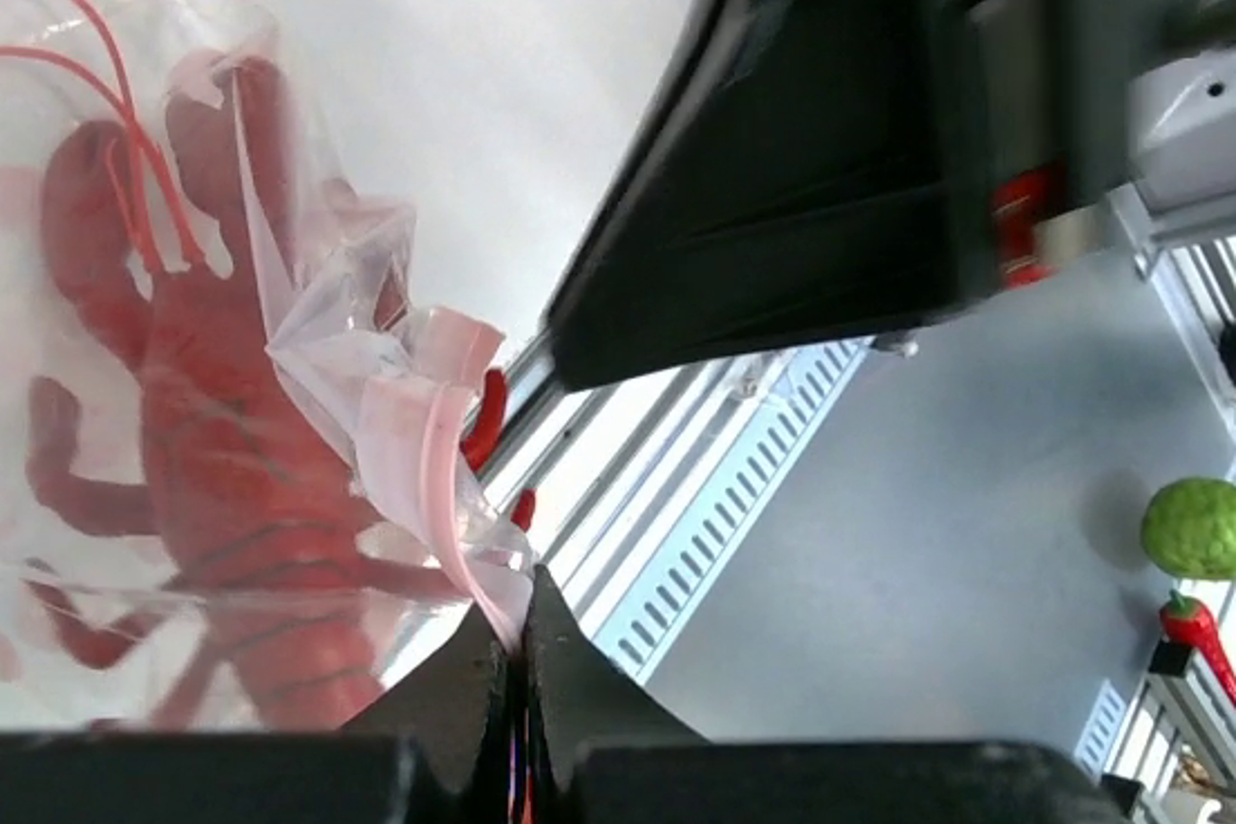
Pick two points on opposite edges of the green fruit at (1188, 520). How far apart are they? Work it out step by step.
Actual span ≈ 7.0 cm
Endpoints: (1188, 480), (1188, 576)
Span in pixels = 576 - 480 = 96 px
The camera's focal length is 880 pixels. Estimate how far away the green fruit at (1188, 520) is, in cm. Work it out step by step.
Distance from the camera = focal length · actual span / span in pixels = 880 · 7.0 / 96 = 64.2 cm
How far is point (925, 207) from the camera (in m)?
0.14
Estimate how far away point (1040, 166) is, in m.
0.13
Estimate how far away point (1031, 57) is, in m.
0.12
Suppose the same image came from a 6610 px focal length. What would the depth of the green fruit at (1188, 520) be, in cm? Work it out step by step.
Distance from the camera = focal length · actual span / span in pixels = 6610 · 7.0 / 96 = 482.0 cm
